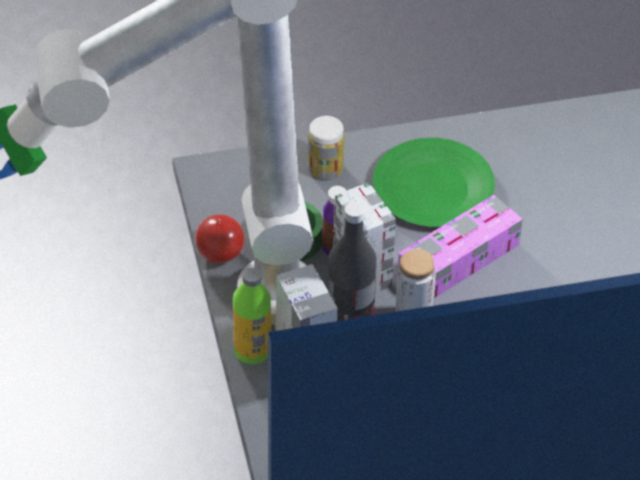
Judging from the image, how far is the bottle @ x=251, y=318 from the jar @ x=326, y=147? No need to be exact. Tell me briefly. About 0.4 meters.
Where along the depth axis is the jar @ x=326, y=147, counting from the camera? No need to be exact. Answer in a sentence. Its depth is about 4.3 meters.
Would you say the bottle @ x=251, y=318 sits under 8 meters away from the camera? Yep.
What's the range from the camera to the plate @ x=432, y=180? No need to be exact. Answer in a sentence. The depth is 4.4 meters.
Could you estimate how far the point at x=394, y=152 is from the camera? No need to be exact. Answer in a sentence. Its depth is about 4.4 meters.
